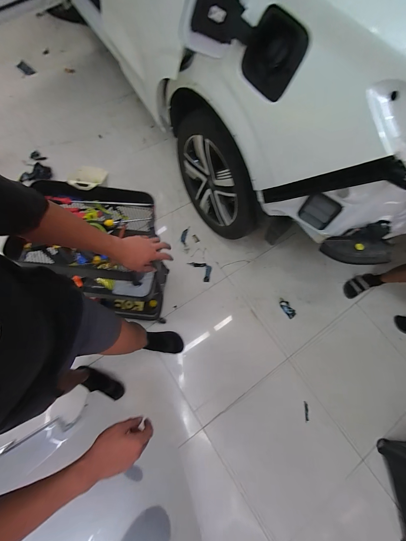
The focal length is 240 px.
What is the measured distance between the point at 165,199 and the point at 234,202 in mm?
666

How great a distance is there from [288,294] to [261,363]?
0.46m

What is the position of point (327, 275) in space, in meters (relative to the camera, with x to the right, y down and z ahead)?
(0.799, 0.032, 1.566)

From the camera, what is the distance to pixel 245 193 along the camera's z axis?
119.3cm

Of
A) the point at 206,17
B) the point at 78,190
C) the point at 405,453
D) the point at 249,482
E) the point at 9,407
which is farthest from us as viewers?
the point at 249,482

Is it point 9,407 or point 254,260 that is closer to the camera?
point 9,407

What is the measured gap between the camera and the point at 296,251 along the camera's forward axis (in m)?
1.59

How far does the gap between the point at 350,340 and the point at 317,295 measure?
1.133ft

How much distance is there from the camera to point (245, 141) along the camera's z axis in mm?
913

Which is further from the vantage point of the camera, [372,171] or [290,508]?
[290,508]

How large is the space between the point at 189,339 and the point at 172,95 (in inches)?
50.14

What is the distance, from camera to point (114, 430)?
0.48m

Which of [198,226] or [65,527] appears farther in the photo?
[198,226]

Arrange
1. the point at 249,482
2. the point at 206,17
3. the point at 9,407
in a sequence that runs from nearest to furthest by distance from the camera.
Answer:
the point at 9,407, the point at 206,17, the point at 249,482

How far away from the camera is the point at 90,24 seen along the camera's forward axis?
6.559 ft

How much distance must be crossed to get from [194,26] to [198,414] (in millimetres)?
1531

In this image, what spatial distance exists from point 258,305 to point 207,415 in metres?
0.68

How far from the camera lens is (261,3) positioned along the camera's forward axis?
2.139ft

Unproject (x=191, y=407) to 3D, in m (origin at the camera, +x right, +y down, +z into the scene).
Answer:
(-0.061, 0.724, 1.293)

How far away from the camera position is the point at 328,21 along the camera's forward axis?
635mm

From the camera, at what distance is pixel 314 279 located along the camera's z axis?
1.56m

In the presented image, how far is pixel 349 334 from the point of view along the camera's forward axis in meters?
1.56

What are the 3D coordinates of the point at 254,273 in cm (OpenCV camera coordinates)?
(33.7, 1.8, 158.3)
